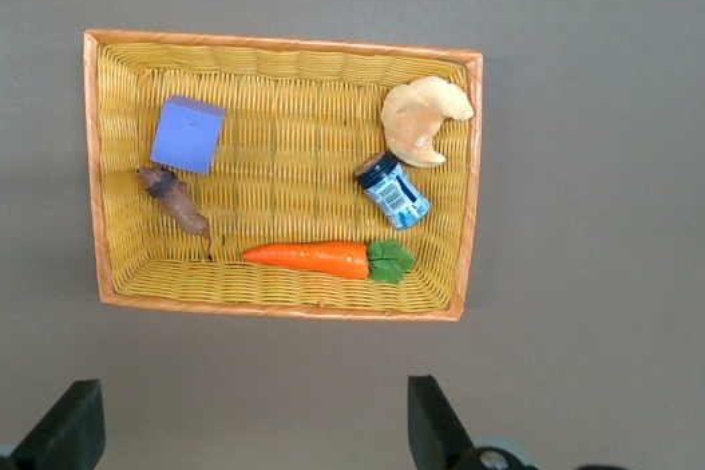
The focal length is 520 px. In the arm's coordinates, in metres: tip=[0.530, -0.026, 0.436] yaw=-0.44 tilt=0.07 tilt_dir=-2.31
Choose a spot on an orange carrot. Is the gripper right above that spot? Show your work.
Orange carrot: pixel (335, 257)
Spot straight below the gripper: (286, 177)
Gap right in the picture ≈ 0.053 m
Gap up in the picture ≈ -0.088 m
Picture right, in the arm's axes = (cos(yaw), sin(yaw)) = (cos(-0.44), sin(-0.44)) = (0.905, -0.426)
Picture up, in the arm's axes = (-sin(yaw), cos(yaw)) = (0.426, 0.905)
Move = gap right · picture right + gap up · picture up = 0.053 · (0.905, -0.426) + (-0.088) · (0.426, 0.905) = (0.010, -0.102) m
Goal = tip + move = (0.530, -0.026) + (0.010, -0.102) = (0.540, -0.128) m
Length of the move = √(0.010² + (-0.102)²) = 0.102 m
Lined up (within 0.02 m)? 0.102 ≥ 0.02, so no
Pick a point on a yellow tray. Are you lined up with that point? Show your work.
Yellow tray: pixel (303, 101)
Spot straight below the gripper: (286, 177)
Gap right in the picture ≈ 0.019 m
Gap up in the picture ≈ 0.085 m
Picture right, in the arm's axes = (cos(yaw), sin(yaw)) = (cos(-0.44), sin(-0.44)) = (0.905, -0.426)
Picture up, in the arm's axes = (-sin(yaw), cos(yaw)) = (0.426, 0.905)
Move = gap right · picture right + gap up · picture up = 0.019 · (0.905, -0.426) + 0.085 · (0.426, 0.905) = (0.053, 0.069) m
Goal = tip + move = (0.530, -0.026) + (0.053, 0.069) = (0.583, 0.043) m
Length of the move = √(0.053² + 0.069²) = 0.087 m
Lined up (within 0.02 m)? 0.087 ≥ 0.02, so no
